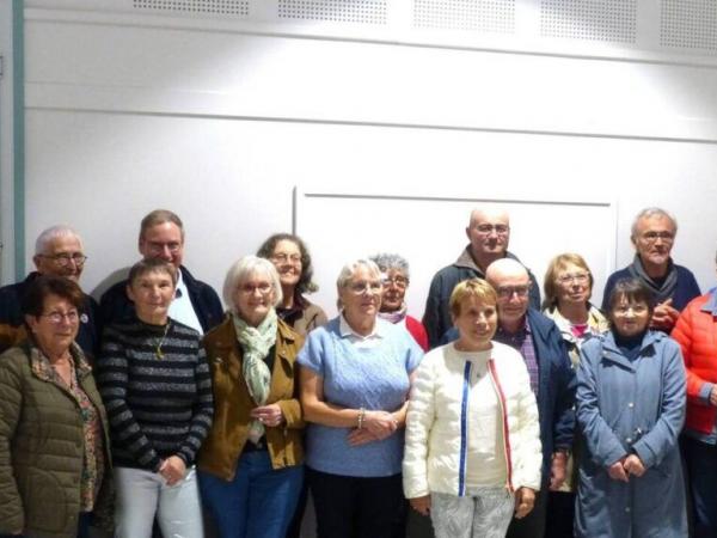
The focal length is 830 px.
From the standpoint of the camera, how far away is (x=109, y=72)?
3714 millimetres

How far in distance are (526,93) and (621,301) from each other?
139 centimetres

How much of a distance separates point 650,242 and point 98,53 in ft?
8.59

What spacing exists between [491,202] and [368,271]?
1343 millimetres

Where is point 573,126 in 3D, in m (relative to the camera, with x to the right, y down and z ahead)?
(1.08, -0.72, 4.19)

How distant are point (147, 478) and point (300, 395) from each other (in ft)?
1.95

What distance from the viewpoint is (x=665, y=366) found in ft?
10.5

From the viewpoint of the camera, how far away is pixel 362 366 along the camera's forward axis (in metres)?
2.96

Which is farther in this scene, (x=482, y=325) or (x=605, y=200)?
(x=605, y=200)

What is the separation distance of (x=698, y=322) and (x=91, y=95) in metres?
2.78

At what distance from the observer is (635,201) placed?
428 cm

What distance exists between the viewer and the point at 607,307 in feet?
11.0

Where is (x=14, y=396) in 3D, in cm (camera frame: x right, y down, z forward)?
(-106, 39, 259)

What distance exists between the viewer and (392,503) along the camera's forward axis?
3017 millimetres

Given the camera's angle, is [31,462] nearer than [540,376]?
Yes

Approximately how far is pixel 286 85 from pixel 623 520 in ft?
7.79

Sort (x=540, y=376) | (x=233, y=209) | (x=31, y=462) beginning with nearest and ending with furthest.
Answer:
(x=31, y=462)
(x=540, y=376)
(x=233, y=209)

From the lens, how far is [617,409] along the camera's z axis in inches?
124

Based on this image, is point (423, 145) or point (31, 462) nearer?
point (31, 462)

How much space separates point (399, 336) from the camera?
309 cm

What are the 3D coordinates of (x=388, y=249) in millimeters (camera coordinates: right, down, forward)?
(147, -95, 4027)

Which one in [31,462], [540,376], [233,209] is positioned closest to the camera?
[31,462]

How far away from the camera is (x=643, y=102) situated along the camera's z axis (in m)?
4.29
